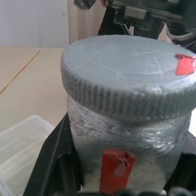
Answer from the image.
Depth of pixel (181, 172) from the viewer? Answer in inches. Leave out the unit.
2.5

Need depth of pixel (34, 54) from the camera. Answer in inches. Leave out the unit.
23.2

In three-dimensional space, how far apart are pixel (89, 155) and pixel (34, 54)? Answer in inches. Leave out the unit.
23.8

Tell me the distance from the viewpoint to pixel (162, 174). Answer in inches. Leave out the unit.
2.4

